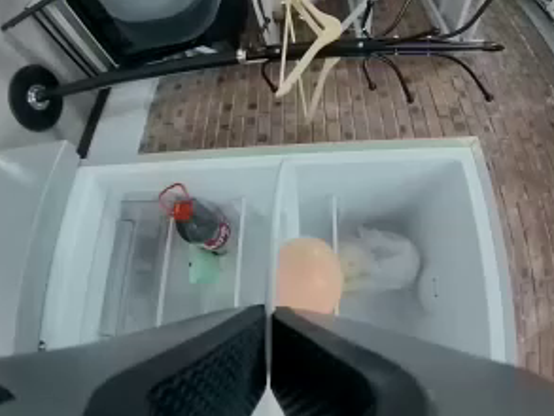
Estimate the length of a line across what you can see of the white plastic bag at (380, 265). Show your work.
Physical size ≈ 14.1 cm
Opposite edges: (380, 229), (380, 290)
Size in the image = 290 - 229 = 61 px
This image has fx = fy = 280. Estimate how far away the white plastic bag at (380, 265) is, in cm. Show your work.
Depth = focal length * physical size / size in the image = 280 * 14.1 / 61 = 64.7 cm
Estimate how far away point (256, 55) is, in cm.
85.3
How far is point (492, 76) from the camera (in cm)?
117.4
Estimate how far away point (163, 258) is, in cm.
60.8
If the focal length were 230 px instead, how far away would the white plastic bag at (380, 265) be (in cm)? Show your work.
Depth = focal length * physical size / size in the image = 230 * 14.1 / 61 = 53.2 cm
